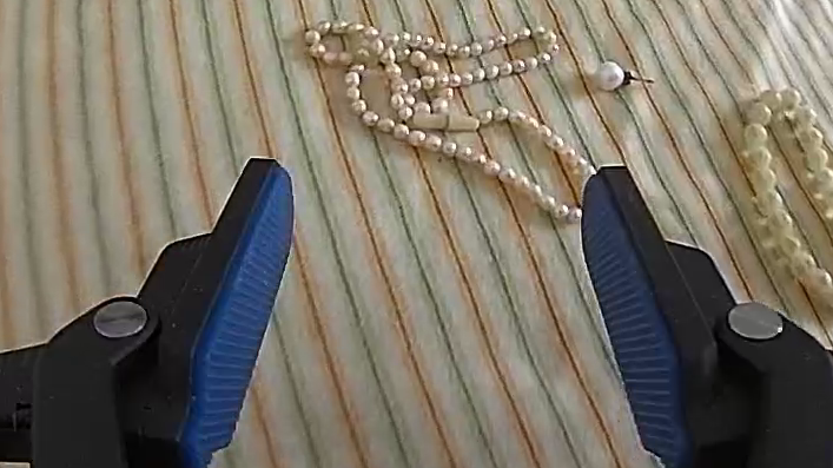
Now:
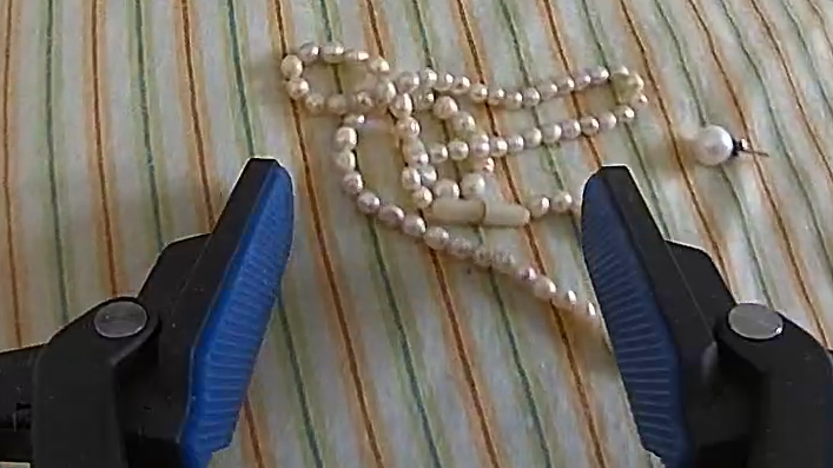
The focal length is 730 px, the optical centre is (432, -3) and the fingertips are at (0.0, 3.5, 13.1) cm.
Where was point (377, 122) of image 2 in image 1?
[372, 70]
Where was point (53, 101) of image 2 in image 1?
[149, 73]
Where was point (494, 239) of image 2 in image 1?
[455, 139]
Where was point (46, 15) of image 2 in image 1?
[137, 15]
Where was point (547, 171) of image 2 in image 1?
[489, 95]
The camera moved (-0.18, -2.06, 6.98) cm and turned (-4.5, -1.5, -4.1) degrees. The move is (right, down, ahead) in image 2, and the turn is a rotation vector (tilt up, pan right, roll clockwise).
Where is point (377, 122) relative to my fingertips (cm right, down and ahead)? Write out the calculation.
In image 1: (372, 70)
Lens distortion: small
With the camera's turn undone = (372, 70) rotated by (4.5, 1.5, 4.1) degrees = (388, 9)
Shift in y = 9 − 122 = -113 px
Pixels from centre = 9 − (-3) = 12 px
Depth = (focal length × move down − pixels from centre × move ahead) ÷ shift = (730 × (-2.06) − 12 × 6.98) ÷ (-113) = (-1503.8 − 83.76) ÷ (-113) = -1587.56 ÷ (-113) = 14.0 cm
Right of the camera = (x − centre x) × depth ÷ focal length = (377 − 432) × 14.0 ÷ 730 = -1.1 cm
Down from the camera = (y − centre y) × depth ÷ focal length = (122 − (-3)) × 14.0 ÷ 730 = 2.4 cm
Offset = (right, down, depth) − fingertips = (-1.1, 2.4, 14.0) − (0.0, 3.5, 13.1) = (-1.1, -1.1, 0.9) cm
If I closed now, would that point be between the fingertips? maybe
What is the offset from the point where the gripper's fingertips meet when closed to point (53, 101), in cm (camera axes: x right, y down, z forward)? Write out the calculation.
In image 1: (149, 73)
Lens distortion: too large to triangulate
Depth by eye ≈ 12.6 cm
Right of the camera ≈ -7.3 cm
Down from the camera ≈ 2.0 cm
Offset = (right, down, depth) − fingertips = (-7.3, 2.0, 12.6) − (0.0, 3.5, 13.1) = (-7.3, -1.5, -0.5) cm
If I closed now, would that point be between the fingertips? no
